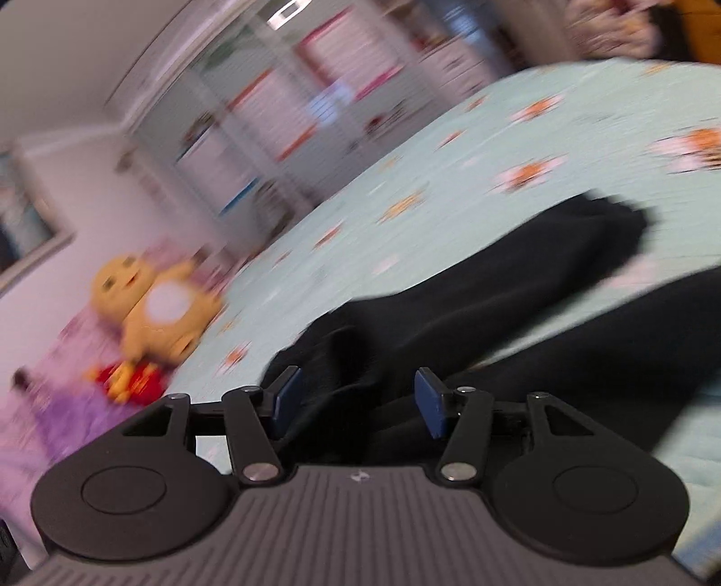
Operator: Where in the image do you see a yellow plush toy, and how far from the camera (in centimetres)?
Robot: (153, 311), 117.8cm
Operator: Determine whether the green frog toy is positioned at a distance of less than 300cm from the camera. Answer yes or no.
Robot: I can't see the green frog toy here.
